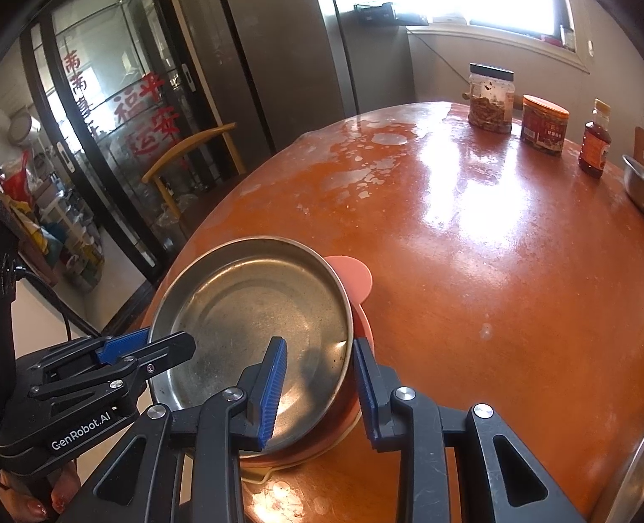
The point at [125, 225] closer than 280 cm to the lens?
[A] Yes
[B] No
A
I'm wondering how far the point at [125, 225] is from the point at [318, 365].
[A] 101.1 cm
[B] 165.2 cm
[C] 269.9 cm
B
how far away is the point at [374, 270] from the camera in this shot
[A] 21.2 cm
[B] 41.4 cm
A
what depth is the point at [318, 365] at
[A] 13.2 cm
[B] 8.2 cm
A
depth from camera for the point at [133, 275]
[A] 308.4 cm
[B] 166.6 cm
B
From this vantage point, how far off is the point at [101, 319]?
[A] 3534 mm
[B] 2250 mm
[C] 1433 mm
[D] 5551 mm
C
